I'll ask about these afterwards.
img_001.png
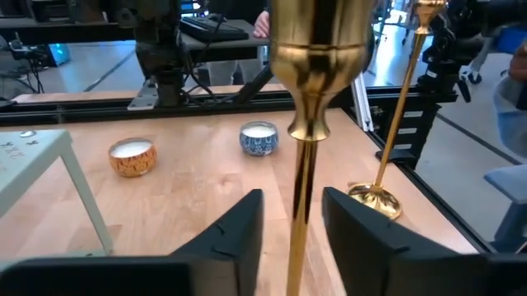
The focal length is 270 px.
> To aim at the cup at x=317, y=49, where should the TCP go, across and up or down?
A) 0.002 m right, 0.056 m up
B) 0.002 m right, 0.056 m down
A
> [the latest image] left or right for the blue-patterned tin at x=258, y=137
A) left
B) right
A
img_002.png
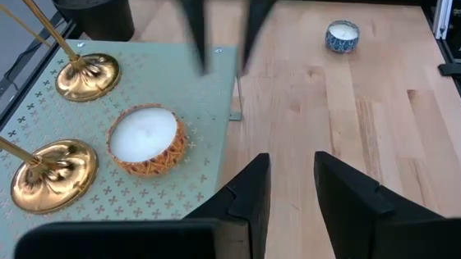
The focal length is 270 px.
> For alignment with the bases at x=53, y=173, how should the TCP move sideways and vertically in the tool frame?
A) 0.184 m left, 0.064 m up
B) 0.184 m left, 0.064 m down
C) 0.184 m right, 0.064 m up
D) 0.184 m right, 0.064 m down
B
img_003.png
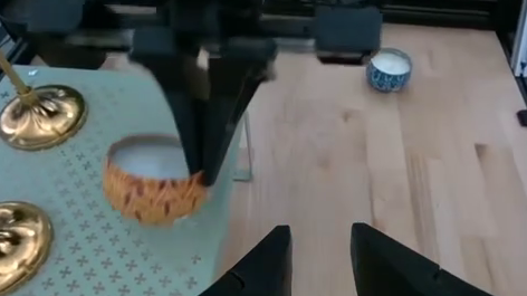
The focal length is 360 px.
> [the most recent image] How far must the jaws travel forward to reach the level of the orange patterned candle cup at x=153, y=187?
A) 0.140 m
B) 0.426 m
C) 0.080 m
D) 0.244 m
C
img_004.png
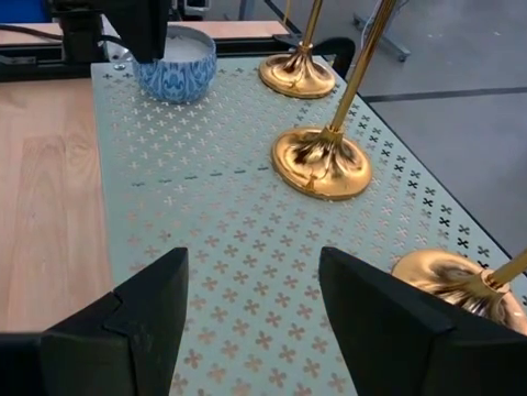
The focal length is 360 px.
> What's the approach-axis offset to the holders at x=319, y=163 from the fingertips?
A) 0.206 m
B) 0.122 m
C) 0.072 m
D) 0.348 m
B
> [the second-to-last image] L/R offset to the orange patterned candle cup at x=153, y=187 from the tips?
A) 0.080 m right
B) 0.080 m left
B
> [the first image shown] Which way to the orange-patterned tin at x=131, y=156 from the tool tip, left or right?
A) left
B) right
A
